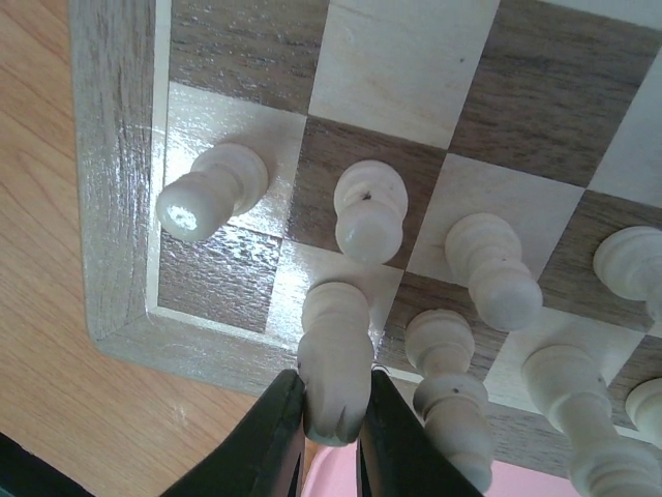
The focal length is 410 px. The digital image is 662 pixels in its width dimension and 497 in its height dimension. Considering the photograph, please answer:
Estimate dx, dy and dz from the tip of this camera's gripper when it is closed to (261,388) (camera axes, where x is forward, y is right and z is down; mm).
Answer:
(25, -22, 8)

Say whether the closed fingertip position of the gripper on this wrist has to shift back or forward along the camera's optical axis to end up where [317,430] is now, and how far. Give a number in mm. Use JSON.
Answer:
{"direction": "back", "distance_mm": 21}

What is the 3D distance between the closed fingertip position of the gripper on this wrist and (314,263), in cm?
3.1

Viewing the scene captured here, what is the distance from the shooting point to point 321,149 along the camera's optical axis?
0.088m

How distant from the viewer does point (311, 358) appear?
0.272 ft

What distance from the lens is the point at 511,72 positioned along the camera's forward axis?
7.8cm

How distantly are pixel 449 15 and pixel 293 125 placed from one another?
3.7 centimetres

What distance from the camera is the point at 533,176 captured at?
0.085m

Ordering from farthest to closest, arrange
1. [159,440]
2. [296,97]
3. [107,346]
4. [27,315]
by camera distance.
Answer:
[159,440] > [27,315] > [107,346] > [296,97]

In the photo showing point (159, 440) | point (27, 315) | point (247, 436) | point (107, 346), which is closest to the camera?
point (247, 436)

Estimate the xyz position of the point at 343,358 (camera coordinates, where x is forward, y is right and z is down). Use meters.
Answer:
(0.080, 0.002, 0.022)

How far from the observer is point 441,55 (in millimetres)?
78

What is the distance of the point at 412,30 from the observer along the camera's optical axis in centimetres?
7.7

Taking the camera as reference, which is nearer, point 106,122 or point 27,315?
point 106,122

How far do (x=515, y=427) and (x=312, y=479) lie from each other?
78 millimetres

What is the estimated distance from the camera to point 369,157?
0.288 ft

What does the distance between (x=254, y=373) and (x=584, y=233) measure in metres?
0.093

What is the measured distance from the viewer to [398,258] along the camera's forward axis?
0.318ft

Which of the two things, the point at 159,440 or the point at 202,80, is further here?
the point at 159,440

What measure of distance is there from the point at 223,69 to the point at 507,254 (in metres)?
0.068

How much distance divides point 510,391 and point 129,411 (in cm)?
14.7

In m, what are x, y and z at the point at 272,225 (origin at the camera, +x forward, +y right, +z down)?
(0.097, -0.014, -0.005)

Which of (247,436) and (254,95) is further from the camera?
(254,95)

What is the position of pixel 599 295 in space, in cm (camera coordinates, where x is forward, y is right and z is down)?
(9.5, 6.3, 1.1)

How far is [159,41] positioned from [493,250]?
3.14 inches

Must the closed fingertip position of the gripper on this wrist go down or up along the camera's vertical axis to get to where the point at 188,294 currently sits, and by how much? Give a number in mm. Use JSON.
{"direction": "up", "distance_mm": 21}

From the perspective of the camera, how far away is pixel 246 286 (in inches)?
4.16
